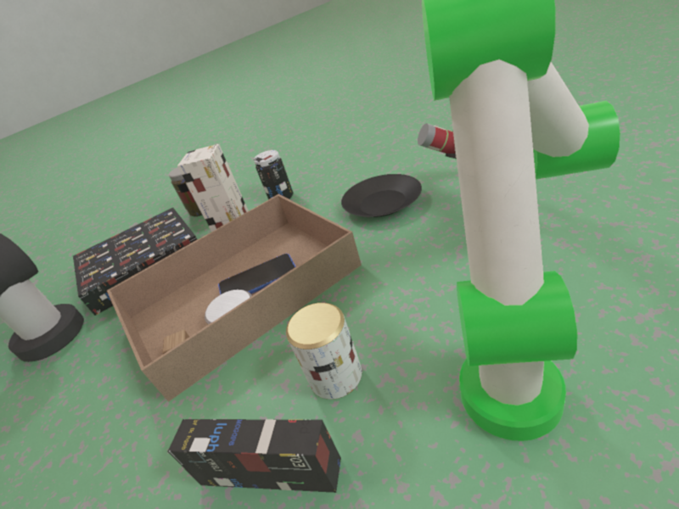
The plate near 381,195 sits 91.1 cm from the camera.
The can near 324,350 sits 47.0 cm from the camera.
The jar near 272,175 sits 95.9 cm from the camera.
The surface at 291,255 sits 81.1 cm from the camera.
